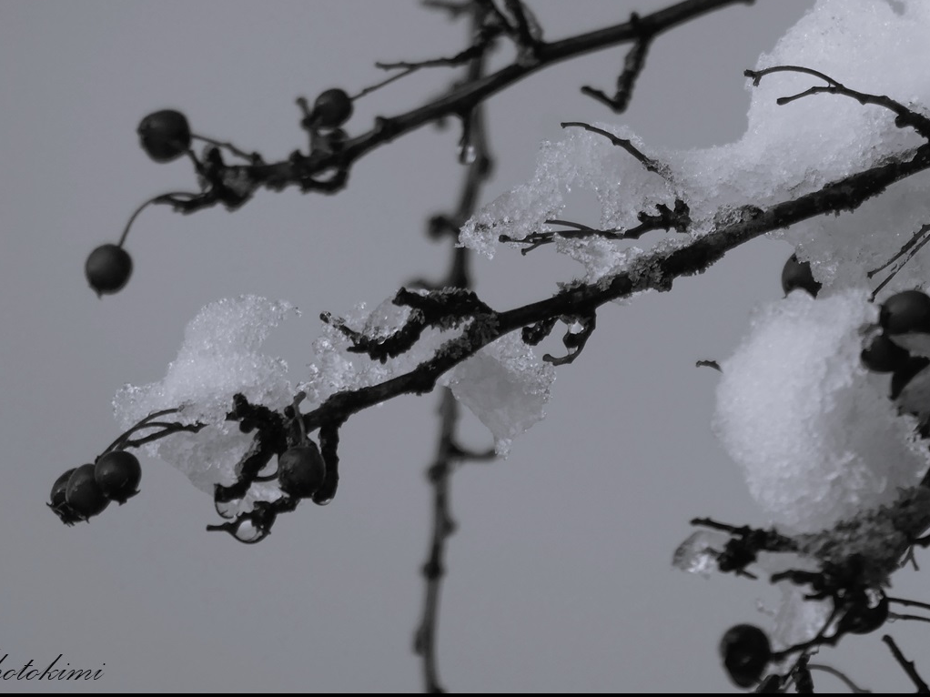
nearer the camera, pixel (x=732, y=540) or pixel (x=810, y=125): Pixel (x=732, y=540).
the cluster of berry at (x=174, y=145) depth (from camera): 0.270 meters.
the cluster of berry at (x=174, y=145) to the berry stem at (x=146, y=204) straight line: 0.017 meters.
